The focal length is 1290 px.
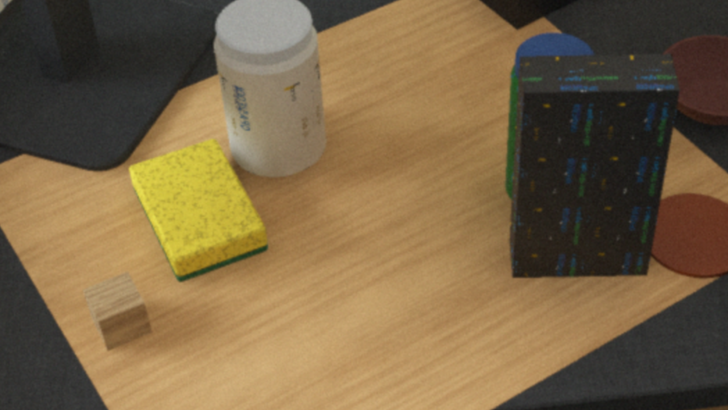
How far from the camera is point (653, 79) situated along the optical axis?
0.844 meters

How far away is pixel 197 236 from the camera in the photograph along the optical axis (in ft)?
3.239

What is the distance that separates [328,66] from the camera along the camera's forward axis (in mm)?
1160

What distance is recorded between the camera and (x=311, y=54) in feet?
3.256

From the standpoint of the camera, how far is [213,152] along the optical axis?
105.0 centimetres

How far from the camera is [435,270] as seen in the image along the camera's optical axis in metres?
0.989

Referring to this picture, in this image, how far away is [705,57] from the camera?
112.3cm

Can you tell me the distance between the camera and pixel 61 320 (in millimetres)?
972

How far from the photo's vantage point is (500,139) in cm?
108.5

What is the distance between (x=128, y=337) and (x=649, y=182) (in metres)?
0.392

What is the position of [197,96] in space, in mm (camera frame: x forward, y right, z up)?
(1138, -146, 95)

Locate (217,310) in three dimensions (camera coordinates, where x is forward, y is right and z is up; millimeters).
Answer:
(971, -109, -79)

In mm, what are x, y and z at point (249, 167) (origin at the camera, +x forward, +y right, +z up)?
(1058, -94, 31)
